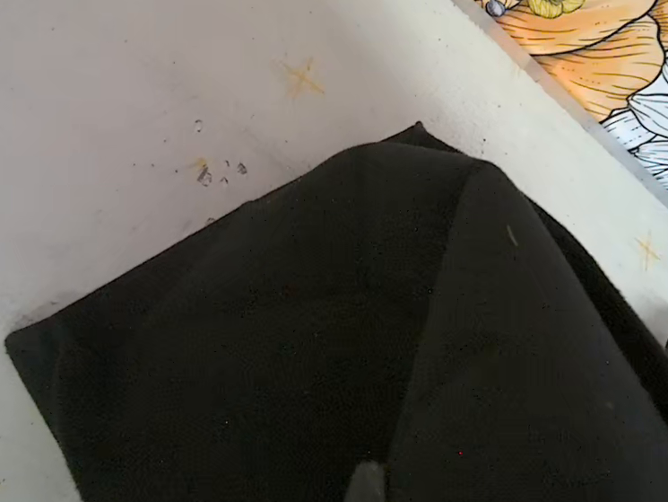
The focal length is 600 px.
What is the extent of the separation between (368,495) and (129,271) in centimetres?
21.3

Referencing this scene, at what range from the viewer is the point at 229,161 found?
0.30m

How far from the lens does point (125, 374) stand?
0.26 m

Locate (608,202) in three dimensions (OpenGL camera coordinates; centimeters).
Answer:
(22.2, 3.7, -46.7)

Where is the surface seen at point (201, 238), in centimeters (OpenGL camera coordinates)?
(-6.0, 0.8, -29.0)

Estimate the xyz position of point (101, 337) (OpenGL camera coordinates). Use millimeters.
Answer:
(-93, -30, -265)

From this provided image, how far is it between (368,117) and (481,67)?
0.368ft

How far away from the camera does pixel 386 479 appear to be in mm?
89

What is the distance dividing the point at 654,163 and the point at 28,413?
512 mm

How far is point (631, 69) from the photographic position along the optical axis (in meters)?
0.44

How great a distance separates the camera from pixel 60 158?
264 mm

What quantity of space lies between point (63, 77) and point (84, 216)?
5.8cm

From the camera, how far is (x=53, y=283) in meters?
0.26

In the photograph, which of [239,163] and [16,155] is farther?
[239,163]

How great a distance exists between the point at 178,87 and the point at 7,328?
0.12m

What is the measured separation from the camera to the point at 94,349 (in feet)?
0.86

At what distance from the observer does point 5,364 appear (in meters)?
0.25

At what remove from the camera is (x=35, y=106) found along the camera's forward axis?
26.1 cm

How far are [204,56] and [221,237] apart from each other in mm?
87
